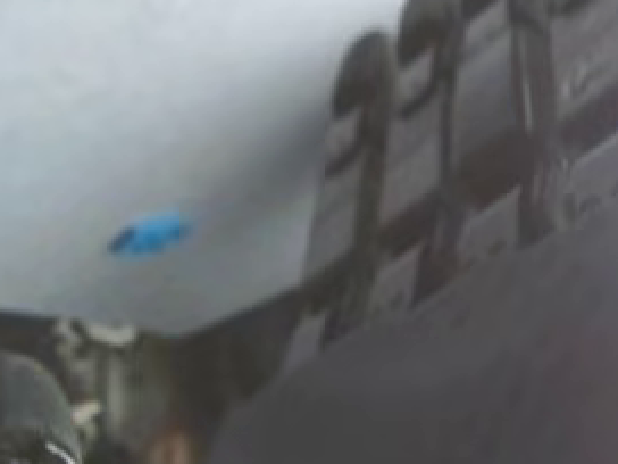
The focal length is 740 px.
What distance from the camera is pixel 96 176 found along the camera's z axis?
430 millimetres

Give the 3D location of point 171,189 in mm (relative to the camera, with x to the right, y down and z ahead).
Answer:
(-88, -28, 493)

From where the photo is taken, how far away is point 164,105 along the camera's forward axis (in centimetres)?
38.0

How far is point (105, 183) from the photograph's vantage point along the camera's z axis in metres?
0.441

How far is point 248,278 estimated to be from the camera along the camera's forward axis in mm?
809

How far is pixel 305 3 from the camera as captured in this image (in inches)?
13.37

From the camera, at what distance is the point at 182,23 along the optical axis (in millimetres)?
320

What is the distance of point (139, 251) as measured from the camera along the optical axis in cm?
57.3

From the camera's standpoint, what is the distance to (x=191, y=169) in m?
0.476

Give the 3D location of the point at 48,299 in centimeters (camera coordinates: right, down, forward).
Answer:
(-19.9, 5.1, 60.2)

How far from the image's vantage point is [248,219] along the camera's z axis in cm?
61.8
